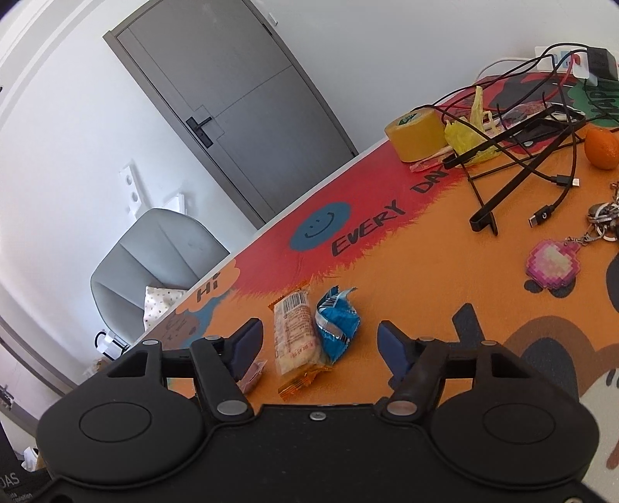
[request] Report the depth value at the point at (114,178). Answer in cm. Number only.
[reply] 149.6
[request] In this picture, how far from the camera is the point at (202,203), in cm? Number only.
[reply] 175.7
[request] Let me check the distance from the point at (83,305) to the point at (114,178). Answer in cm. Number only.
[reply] 110.8
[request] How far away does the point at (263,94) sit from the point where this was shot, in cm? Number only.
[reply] 157.7
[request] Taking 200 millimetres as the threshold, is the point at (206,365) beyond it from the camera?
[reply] No.
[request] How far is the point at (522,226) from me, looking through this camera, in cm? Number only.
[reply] 18.9
